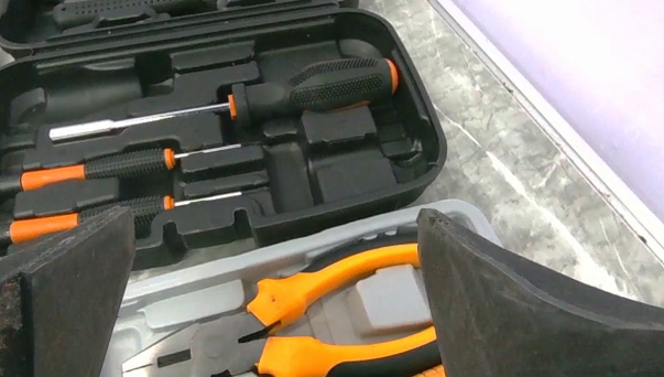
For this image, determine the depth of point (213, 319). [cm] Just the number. 21.3
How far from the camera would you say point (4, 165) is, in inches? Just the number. 10.1
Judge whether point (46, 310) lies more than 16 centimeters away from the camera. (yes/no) No.
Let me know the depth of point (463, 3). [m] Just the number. 0.400
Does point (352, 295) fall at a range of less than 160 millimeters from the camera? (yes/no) No.
